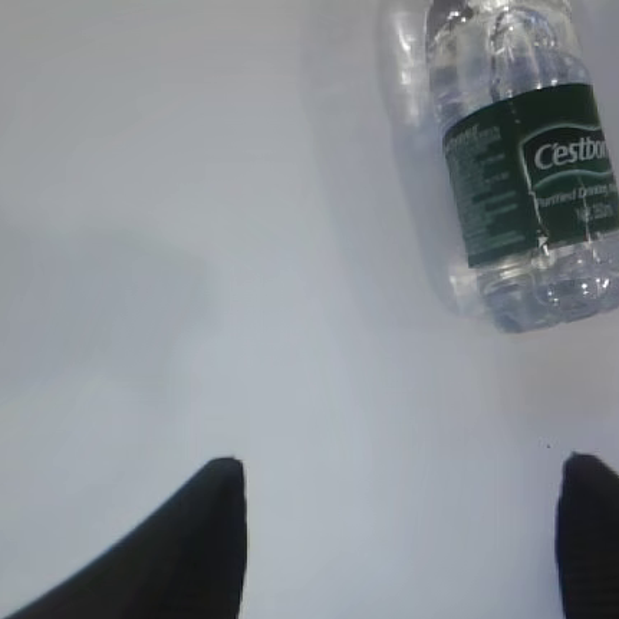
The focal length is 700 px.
Prompt: From where this photo was taken, how far away is the green label?
Response: The distance from the camera to the green label is 24.7 cm.

Prompt: From where this photo was taken, how far away is the bottle?
Response: The distance from the camera to the bottle is 24.9 cm.

Prompt: Tell me how far it is between the green label at (529, 161) and the bottle at (552, 257).
Response: The real-world distance between the green label at (529, 161) and the bottle at (552, 257) is approximately 3.5 cm.

Prompt: Edge to edge, how wide is the green label?
Response: A grasp on the green label requires a jaw opening of about 5.6 cm.

